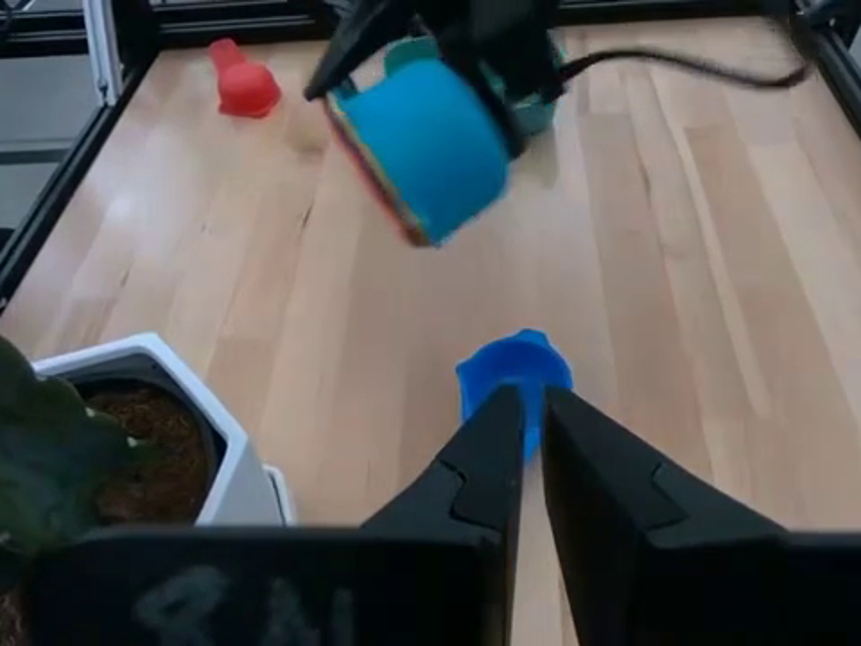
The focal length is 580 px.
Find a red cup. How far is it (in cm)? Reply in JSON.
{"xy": [248, 87], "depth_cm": 56.9}
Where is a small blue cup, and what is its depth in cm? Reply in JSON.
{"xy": [519, 361], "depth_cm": 36.6}
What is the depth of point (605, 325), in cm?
40.5
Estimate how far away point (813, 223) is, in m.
0.445
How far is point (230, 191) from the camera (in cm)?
51.6
